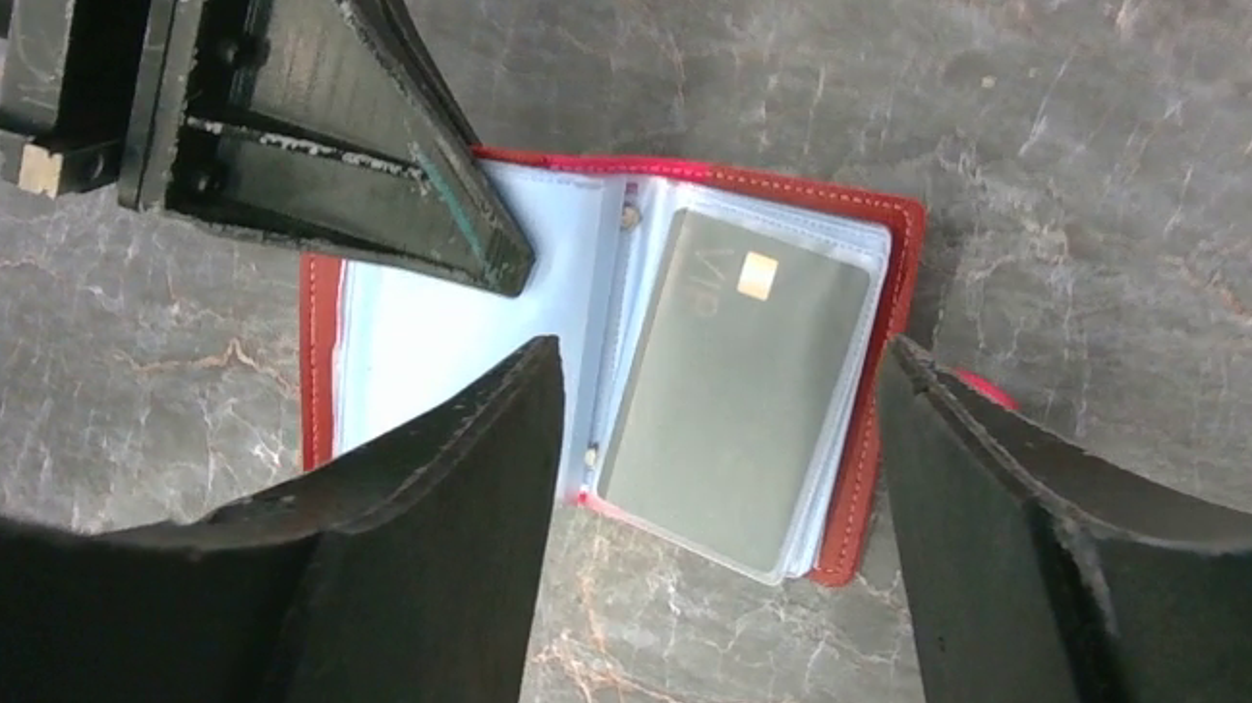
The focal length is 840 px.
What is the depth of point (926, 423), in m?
0.11
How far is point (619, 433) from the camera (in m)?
0.22
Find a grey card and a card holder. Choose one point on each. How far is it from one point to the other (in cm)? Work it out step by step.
Grey card: pixel (752, 321), depth ≈ 21.0 cm
Card holder: pixel (723, 449), depth ≈ 21.5 cm
Gap in the image plane ≈ 3.4 cm
Depth gap = 21.5 − 21.0 = 0.5 cm
Total distance = √(gap in the image plane² + depth gap²) = √(3.4² + 0.5²) = 3.4 cm
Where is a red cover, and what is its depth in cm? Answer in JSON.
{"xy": [860, 205], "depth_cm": 21.5}
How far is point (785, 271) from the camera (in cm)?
20.7
